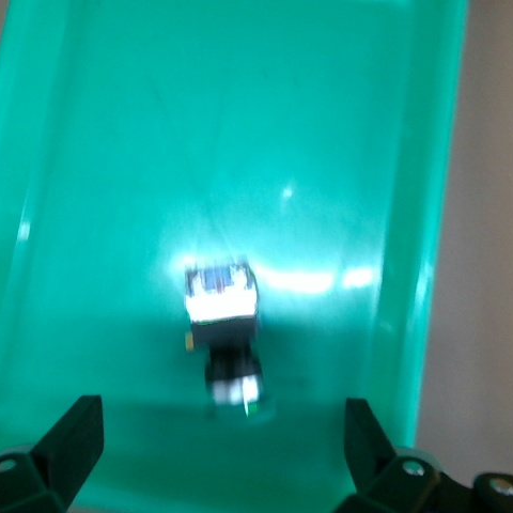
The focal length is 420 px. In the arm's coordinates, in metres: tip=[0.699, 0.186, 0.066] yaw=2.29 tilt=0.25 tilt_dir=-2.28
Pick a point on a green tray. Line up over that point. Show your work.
Green tray: at (160, 136)
Spot straight below the gripper: (235, 390)
Error right in the image ≈ -0.045 m
Error up in the image ≈ 0.143 m
Image right, in the arm's axes = (cos(yaw), sin(yaw)) = (cos(2.29), sin(2.29)) = (-0.659, 0.752)
Image up, in the arm's axes = (-sin(yaw), cos(yaw)) = (-0.752, -0.659)
Move = error right × image right + error up × image up = -0.045 × (-0.659, 0.752) + 0.143 × (-0.752, -0.659) = (-0.078, -0.128) m
New position = tip + move = (0.699, 0.186) + (-0.078, -0.128) = (0.621, 0.058) m
Distance to move = √((-0.078)² + (-0.128)²) = 0.150 m
Lined up to begin with (within 0.02 m)? 0.150 ≥ 0.02, so no
